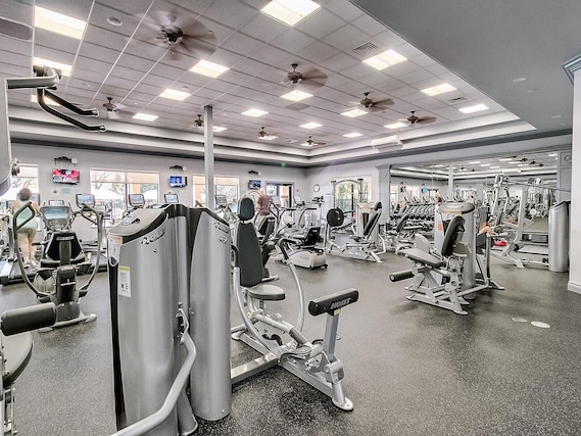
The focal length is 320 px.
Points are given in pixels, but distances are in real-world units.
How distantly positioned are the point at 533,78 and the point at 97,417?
6.37 meters

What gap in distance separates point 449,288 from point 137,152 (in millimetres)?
9573

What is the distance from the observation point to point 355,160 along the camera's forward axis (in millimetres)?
12810

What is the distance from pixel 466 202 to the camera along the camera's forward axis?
4559 millimetres

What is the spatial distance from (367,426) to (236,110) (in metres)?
7.02

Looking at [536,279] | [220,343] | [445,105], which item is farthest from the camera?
[445,105]

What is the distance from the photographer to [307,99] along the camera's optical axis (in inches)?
270

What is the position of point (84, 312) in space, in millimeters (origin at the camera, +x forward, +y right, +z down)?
(3618, -2413, 1108)

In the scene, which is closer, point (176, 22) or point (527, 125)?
point (176, 22)

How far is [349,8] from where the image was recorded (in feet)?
12.2

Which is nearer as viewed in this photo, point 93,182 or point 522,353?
point 522,353

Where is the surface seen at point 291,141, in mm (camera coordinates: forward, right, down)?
(11406, 20, -2757)

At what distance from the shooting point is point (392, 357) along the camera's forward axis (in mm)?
2666

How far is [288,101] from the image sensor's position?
6.94m

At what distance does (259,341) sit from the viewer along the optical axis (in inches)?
99.5

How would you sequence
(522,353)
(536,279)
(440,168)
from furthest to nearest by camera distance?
(440,168), (536,279), (522,353)

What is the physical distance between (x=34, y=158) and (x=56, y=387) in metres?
8.45

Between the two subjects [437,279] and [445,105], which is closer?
[437,279]

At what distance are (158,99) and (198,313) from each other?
6180 mm

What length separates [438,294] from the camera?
4116mm

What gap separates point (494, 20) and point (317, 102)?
4.08m

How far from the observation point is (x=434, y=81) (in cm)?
590

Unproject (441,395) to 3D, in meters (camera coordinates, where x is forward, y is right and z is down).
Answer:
(2.15, 1.00, 1.18)
